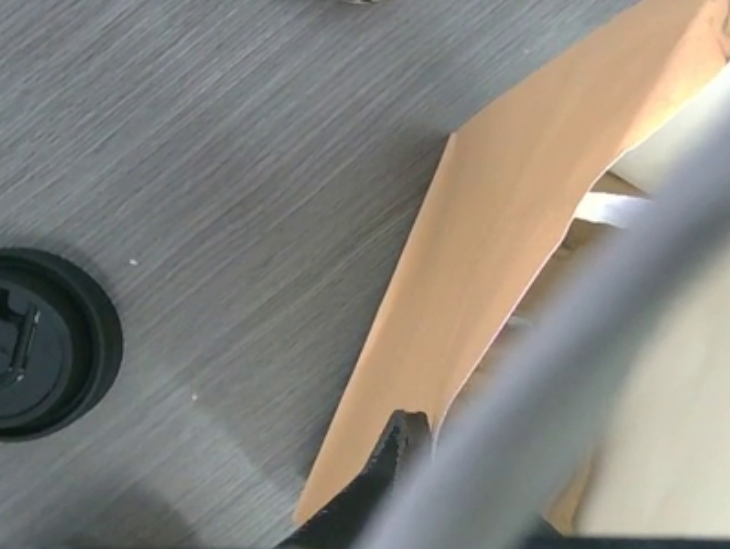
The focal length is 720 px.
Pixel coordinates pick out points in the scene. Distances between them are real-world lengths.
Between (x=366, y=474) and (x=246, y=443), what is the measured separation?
28.6 centimetres

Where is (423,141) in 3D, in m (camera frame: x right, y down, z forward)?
(0.030, -0.066, 0.363)

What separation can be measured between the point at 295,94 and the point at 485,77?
0.094 m

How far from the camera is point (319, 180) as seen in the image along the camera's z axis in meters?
0.363

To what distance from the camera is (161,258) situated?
1.193ft

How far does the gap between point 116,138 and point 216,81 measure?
5.4 cm

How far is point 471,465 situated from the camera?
106 millimetres

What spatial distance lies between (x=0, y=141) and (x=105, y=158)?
4.5cm

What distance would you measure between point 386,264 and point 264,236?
0.204ft

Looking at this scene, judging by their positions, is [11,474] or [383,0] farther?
[11,474]

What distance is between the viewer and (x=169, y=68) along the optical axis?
353 millimetres

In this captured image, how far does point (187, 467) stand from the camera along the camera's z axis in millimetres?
377

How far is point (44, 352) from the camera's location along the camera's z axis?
333mm

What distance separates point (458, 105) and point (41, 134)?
19.6cm

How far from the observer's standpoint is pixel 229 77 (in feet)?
1.166

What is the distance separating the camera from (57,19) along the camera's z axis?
1.143ft

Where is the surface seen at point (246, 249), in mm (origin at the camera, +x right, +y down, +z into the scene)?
(-58, -12, 365)

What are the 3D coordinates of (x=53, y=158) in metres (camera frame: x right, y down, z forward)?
(-0.143, -0.053, 0.356)

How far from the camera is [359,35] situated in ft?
1.168

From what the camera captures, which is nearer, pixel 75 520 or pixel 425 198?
pixel 425 198
